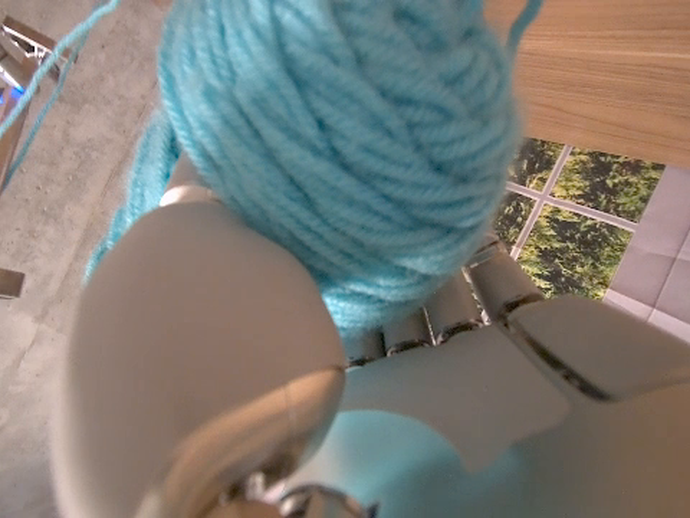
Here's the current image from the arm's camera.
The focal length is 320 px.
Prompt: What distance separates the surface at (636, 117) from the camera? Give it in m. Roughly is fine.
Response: 0.38

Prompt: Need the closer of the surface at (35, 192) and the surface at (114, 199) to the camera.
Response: surface at (35, 192)

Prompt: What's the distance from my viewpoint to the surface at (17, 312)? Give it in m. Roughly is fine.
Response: 0.80

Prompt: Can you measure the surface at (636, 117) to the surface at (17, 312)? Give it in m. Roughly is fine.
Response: 1.26

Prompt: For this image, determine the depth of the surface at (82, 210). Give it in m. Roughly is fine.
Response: 0.83

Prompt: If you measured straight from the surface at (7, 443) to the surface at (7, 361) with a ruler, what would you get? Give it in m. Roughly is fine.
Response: 0.25

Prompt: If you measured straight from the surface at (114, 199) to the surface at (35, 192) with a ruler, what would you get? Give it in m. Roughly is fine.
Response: 0.15

